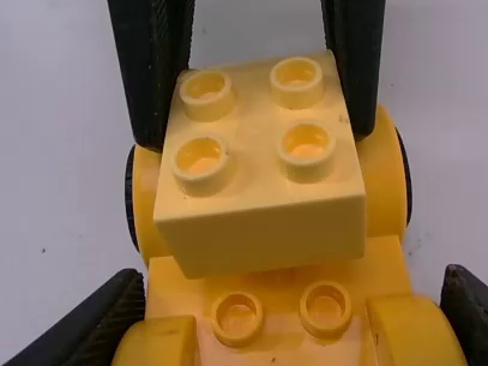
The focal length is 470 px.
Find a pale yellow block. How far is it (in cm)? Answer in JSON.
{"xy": [263, 240], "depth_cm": 7.9}
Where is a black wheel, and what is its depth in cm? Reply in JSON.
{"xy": [408, 184], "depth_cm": 10.5}
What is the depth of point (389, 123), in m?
0.104
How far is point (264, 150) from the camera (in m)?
0.081
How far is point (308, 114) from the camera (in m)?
0.085
